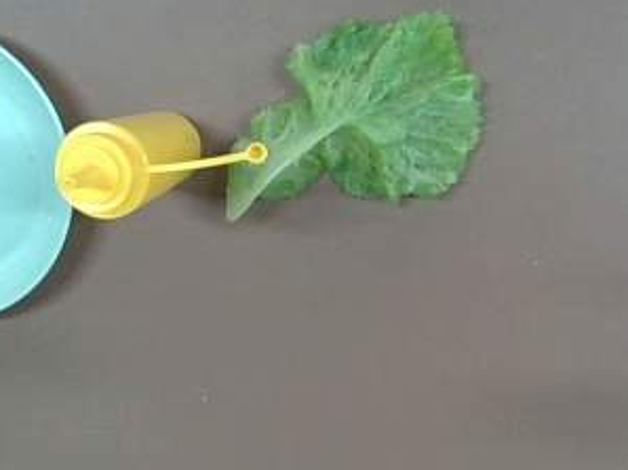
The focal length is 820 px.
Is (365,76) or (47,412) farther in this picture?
(47,412)

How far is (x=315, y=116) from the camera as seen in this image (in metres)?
0.499

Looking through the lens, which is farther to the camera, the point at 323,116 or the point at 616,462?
the point at 616,462

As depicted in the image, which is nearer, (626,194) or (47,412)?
(626,194)

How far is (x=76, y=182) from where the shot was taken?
38.5 centimetres

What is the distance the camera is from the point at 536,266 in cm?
52.7

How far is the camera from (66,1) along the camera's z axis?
52.3 centimetres

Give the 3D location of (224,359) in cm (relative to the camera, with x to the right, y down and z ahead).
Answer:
(-6.2, 8.6, 56.0)

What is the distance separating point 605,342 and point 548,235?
0.081 m

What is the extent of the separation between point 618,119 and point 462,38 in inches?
4.19

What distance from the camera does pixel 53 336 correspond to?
0.569m

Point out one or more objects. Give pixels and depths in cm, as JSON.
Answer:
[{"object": "lettuce", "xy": [378, 106], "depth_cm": 49.9}]

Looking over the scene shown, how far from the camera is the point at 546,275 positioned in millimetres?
527

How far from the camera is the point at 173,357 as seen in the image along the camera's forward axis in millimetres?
563

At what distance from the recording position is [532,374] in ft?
1.772

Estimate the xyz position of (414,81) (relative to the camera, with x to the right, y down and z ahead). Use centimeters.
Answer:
(6.0, -9.2, 50.0)

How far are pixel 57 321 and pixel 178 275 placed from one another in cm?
9.5

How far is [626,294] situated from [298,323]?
0.213 m
